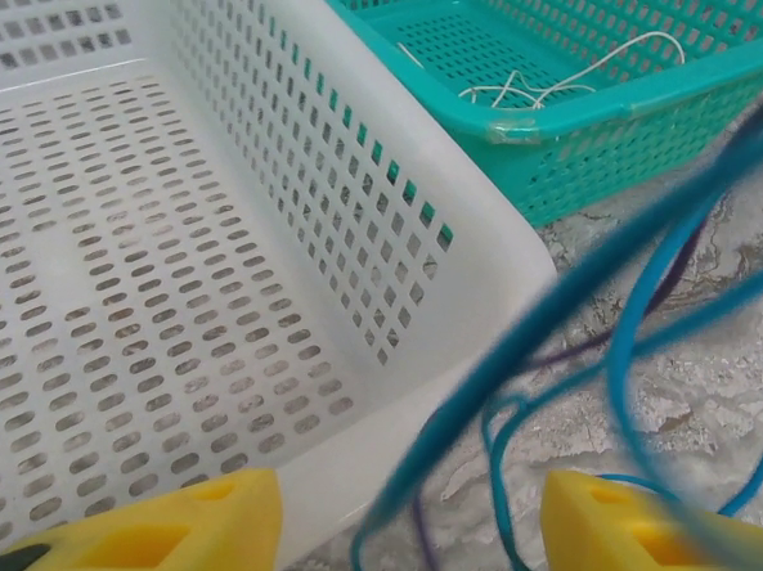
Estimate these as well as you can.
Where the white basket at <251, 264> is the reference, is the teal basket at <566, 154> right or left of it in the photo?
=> right
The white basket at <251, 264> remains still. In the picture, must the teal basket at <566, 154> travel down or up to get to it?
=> down
